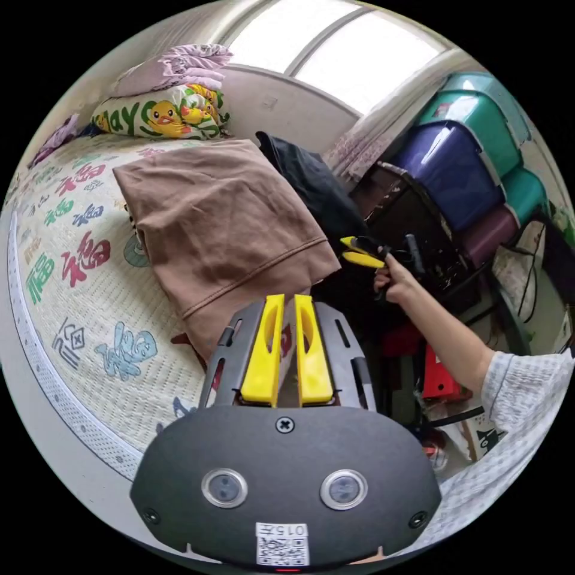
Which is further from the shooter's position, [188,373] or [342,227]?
[342,227]

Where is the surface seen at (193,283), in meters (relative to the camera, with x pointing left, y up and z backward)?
(0.134, 0.014, -0.215)

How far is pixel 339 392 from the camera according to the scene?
0.197 ft

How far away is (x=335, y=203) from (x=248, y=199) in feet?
0.95

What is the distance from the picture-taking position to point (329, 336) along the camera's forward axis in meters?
0.09

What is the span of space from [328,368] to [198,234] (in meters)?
0.25

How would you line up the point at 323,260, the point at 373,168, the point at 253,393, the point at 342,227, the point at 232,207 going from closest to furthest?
the point at 253,393, the point at 232,207, the point at 323,260, the point at 342,227, the point at 373,168

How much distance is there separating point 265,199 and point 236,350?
0.931 feet

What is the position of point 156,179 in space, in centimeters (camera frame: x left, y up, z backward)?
(23.4, 20.0, -20.1)

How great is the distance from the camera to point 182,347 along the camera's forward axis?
0.21m

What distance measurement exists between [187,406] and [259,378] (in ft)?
0.64

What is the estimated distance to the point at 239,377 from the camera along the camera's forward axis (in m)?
0.07

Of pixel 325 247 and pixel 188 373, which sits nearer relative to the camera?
pixel 188 373

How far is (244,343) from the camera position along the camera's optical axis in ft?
0.27

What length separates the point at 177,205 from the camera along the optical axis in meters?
0.21

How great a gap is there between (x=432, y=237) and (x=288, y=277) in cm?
63.0

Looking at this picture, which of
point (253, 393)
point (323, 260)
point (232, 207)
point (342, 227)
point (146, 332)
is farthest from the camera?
point (342, 227)

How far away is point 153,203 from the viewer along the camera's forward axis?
19.8 cm

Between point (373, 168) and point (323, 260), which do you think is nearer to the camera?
point (323, 260)

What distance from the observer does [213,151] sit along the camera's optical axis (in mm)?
254

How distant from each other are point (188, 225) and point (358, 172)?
2.987 feet

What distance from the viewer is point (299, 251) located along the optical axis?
0.29 m

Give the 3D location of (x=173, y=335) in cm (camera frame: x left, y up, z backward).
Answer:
(16.8, -6.2, -20.9)
